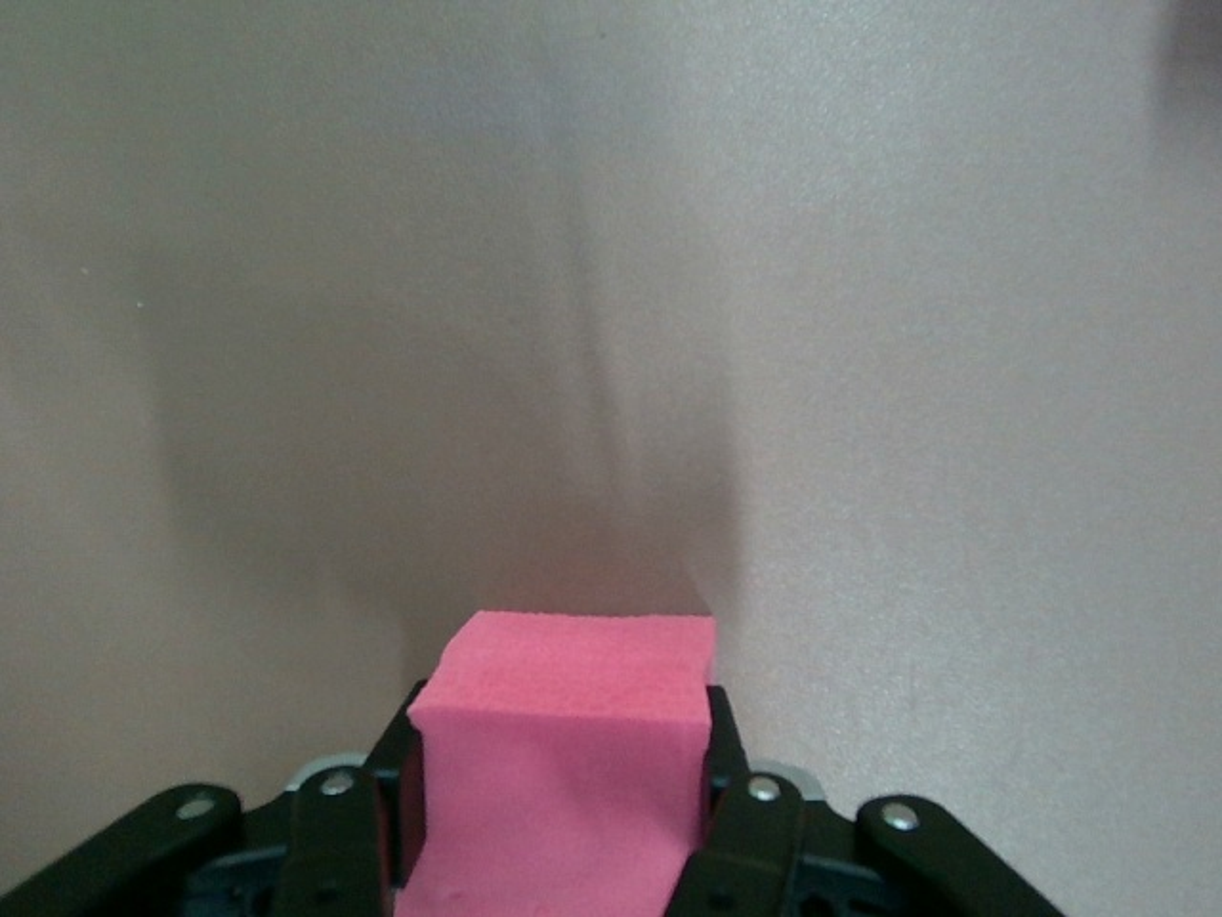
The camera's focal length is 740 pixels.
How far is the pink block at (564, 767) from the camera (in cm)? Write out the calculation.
True size ≈ 4.9 cm
Opposite edges: (424, 759), (700, 776)
Apparent size = √((700 - 424)² + (776 - 759)²) = 277 px
Depth = focal length · true size / apparent size = 740 · 4.9 / 277 = 13.1 cm
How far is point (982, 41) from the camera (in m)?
0.17
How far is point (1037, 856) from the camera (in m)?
0.18
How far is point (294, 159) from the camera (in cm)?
18.2
